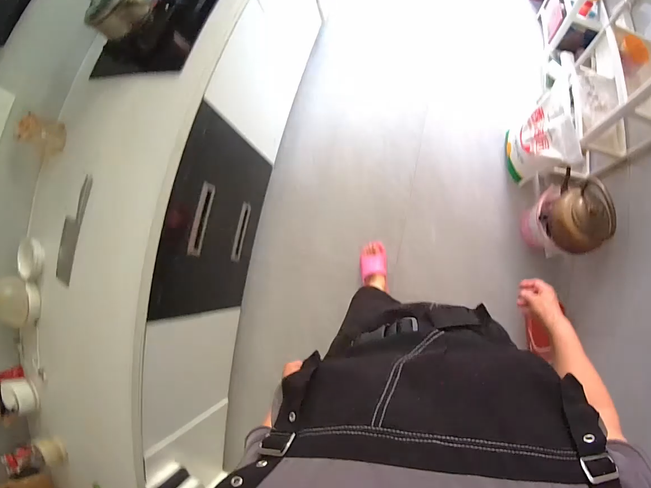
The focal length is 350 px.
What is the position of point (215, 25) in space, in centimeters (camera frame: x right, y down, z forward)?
(-31.1, -56.3, 74.4)

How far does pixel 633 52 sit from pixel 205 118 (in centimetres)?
135.0

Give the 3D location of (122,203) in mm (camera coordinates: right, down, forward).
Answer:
(-496, -91, 730)

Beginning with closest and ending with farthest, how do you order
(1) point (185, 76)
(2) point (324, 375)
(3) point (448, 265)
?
(2) point (324, 375), (1) point (185, 76), (3) point (448, 265)

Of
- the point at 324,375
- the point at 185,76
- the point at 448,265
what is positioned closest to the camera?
the point at 324,375

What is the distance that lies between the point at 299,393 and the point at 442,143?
1357 millimetres

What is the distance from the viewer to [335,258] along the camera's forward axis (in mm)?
1397

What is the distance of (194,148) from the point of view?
98.3cm

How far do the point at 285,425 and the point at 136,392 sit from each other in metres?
0.677

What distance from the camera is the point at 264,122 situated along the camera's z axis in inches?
53.58

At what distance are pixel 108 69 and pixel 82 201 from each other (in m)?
0.392

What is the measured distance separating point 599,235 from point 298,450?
1.110m

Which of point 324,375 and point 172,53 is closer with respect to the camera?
point 324,375

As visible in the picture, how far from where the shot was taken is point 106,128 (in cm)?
75.9

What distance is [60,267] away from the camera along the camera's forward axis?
77.1 cm

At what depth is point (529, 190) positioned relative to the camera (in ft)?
4.313

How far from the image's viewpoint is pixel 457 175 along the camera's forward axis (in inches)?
54.47

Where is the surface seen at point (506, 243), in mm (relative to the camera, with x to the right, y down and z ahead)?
(775, 4, 1339)

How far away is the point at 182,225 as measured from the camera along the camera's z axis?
1188 mm

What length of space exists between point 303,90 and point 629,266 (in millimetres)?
1569

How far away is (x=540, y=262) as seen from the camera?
4.280ft
